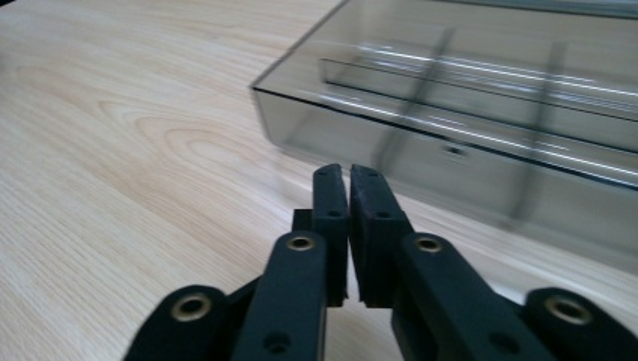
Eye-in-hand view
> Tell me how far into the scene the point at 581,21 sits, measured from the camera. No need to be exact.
about 23cm
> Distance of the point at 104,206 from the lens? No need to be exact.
about 17cm
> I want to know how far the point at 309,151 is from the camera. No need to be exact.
about 17cm
